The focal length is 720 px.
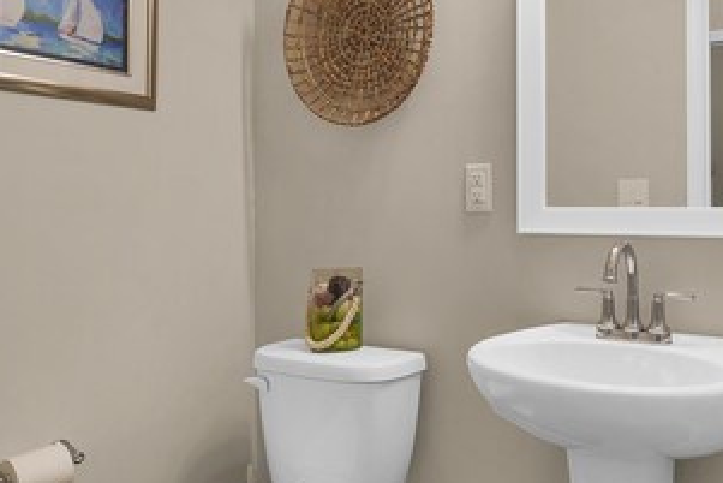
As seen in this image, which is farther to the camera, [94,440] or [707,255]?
[94,440]

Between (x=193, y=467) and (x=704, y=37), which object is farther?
(x=193, y=467)

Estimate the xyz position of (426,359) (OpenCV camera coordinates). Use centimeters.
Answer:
(17, 30, 183)

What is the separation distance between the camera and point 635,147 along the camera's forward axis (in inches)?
58.6

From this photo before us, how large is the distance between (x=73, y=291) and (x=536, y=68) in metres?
1.21

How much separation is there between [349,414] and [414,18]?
39.0 inches

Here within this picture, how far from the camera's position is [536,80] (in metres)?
1.60

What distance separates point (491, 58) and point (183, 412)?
1.25m

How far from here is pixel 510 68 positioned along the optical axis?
1.66 meters

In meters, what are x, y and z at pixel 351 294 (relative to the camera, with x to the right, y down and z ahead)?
(-0.01, 0.13, 1.87)

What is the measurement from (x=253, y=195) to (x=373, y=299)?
54 centimetres

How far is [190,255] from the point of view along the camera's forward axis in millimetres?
2073

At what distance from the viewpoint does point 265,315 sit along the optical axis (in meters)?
2.23

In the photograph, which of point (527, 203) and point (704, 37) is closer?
point (704, 37)

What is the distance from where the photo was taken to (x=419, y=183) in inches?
72.4

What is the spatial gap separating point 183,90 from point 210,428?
945 mm

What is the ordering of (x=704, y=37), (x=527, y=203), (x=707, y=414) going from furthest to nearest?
(x=527, y=203), (x=704, y=37), (x=707, y=414)

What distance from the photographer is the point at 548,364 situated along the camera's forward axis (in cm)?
144

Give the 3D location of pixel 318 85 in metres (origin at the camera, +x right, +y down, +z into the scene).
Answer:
(-0.11, -0.44, 2.01)

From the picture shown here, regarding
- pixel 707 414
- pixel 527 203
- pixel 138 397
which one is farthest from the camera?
pixel 138 397

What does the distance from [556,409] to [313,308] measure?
33.2 inches

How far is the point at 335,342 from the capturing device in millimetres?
1843

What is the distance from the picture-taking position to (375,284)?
1.93m
